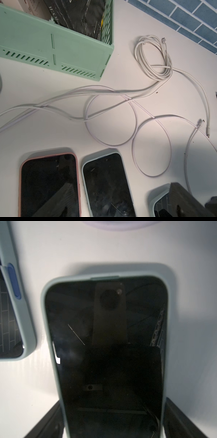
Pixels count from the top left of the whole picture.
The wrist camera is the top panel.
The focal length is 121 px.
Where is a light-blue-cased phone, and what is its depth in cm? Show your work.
Position in the image: (108, 183)
Edge pixels: (87, 194), (127, 184)
Span in pixels = sqrt((127 - 87)^2 + (194 - 184)^2) = 41 px
Actual span: about 6.9 cm
Distance from the camera = focal length * actual span / span in pixels = 121 * 6.9 / 41 = 20.4 cm
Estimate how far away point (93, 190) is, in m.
0.190
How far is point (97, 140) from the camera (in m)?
0.219
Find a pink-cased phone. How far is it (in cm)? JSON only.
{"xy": [49, 186], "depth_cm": 17.0}
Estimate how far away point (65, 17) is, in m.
0.151
